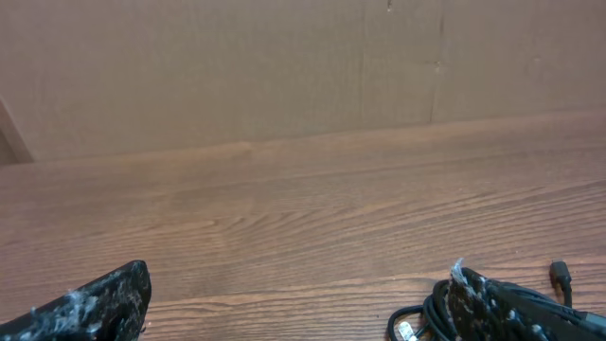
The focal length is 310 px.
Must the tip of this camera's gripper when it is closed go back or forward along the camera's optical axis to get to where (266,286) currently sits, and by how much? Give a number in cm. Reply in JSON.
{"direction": "forward", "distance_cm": 21.0}

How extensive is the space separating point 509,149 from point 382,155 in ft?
0.698

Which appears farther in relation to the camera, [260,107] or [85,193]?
[260,107]

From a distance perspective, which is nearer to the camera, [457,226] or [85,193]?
[457,226]

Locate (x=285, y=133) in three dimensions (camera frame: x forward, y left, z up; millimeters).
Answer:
(624, 37, 77)

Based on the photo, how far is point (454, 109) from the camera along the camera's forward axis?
0.623 metres

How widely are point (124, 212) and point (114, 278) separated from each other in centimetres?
41.6

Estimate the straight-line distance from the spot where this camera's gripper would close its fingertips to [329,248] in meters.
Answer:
0.256

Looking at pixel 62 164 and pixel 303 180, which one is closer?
pixel 303 180

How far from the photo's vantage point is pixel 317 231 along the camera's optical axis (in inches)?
14.55

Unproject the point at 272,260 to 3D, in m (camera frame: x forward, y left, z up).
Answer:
(0.335, 0.034, -0.098)

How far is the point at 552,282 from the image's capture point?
283 mm

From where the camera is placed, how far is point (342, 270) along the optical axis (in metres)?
0.315

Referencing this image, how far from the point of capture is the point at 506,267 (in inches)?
11.86

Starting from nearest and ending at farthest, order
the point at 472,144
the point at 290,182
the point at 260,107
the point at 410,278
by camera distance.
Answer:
the point at 410,278 → the point at 290,182 → the point at 472,144 → the point at 260,107

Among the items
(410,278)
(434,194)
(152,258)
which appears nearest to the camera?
(410,278)

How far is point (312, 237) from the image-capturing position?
36.2 centimetres

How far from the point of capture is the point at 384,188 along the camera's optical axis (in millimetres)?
437

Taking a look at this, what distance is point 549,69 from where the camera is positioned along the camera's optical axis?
59.7 cm

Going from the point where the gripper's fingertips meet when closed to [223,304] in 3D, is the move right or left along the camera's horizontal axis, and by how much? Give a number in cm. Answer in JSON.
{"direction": "left", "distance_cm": 7.5}

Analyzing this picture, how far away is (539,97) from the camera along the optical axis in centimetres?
62.1

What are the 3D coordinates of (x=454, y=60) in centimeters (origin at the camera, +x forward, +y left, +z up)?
(57.8, -28.4, 21.0)

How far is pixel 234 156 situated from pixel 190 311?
12.70 inches

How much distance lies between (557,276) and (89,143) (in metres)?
0.754

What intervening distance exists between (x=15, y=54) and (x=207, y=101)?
0.328m

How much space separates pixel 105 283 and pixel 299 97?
0.546m

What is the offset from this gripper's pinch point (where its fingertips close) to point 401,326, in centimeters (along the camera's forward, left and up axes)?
(16.1, -8.2, -9.7)
